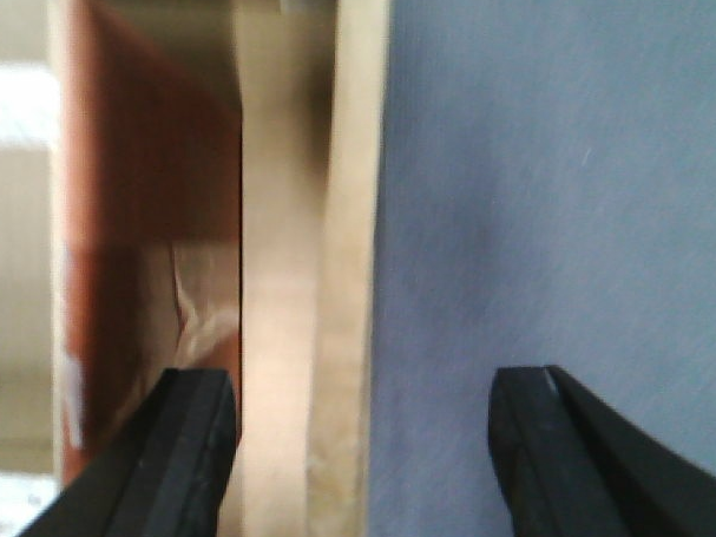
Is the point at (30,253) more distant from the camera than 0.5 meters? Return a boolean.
false

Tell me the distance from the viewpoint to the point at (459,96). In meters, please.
From the look of it, the point at (459,96) is 0.287 meters from the camera.

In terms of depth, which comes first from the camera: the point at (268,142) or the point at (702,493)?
Looking at the point at (268,142) and the point at (702,493), the camera sits closer to the point at (702,493).

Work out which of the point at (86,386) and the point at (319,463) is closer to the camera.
Checking the point at (86,386) against the point at (319,463), the one with less depth is the point at (319,463).

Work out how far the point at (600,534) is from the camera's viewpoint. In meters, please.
The distance from the camera to the point at (600,534) is 0.073 meters.

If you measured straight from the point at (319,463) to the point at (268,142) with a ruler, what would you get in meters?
The actual distance between the point at (319,463) and the point at (268,142) is close to 0.200 meters.

